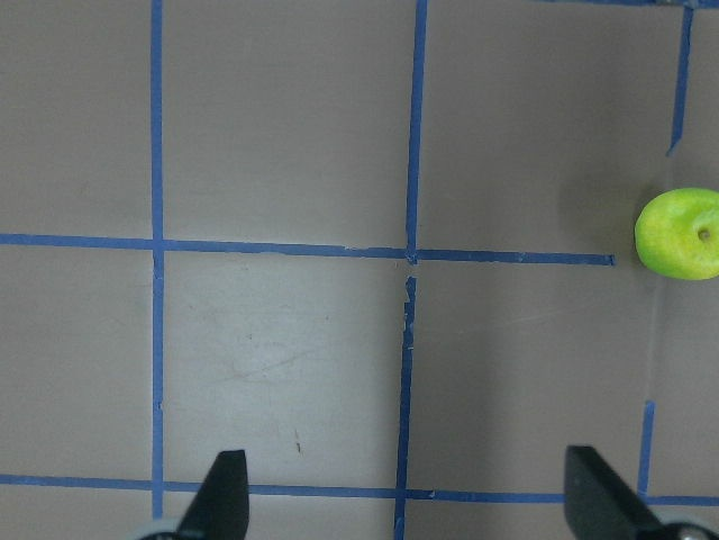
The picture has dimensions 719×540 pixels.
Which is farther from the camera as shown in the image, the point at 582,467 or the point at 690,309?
the point at 690,309

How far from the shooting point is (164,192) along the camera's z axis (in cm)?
48.7

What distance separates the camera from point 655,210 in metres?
0.447

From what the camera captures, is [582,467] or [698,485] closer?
[582,467]

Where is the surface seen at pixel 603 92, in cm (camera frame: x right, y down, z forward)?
(22.0, -16.2, 47.8)

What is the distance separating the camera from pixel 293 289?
0.497m

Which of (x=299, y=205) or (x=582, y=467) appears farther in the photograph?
(x=299, y=205)

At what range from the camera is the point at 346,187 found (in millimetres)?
487

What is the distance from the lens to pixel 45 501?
0.519m

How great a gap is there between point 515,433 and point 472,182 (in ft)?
0.817

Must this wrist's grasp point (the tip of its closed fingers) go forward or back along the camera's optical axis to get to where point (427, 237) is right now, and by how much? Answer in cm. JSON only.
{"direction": "forward", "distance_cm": 33.2}

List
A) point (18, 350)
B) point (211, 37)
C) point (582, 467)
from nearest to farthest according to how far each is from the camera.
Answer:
point (582, 467)
point (211, 37)
point (18, 350)

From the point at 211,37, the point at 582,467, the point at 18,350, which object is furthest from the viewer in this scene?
the point at 18,350

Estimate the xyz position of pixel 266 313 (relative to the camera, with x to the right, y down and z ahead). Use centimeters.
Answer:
(-9.4, 4.3, 50.0)

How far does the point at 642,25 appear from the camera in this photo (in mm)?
472

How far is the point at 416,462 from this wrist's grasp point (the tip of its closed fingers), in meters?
0.381

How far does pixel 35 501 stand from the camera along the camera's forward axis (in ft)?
1.703

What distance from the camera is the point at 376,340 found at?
503mm

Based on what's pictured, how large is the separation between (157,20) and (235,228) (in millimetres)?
200

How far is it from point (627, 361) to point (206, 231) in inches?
16.71

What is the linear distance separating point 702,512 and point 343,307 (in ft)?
1.373

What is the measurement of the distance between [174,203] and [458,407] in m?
0.336

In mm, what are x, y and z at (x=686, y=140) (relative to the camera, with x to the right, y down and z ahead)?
(300, -120, 482)

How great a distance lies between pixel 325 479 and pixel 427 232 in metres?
0.265

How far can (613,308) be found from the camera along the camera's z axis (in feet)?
1.638

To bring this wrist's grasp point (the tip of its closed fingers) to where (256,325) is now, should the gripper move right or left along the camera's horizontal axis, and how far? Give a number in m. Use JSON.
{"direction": "left", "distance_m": 0.116}

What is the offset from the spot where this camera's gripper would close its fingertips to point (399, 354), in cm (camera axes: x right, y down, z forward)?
(2.2, 2.5, 34.4)
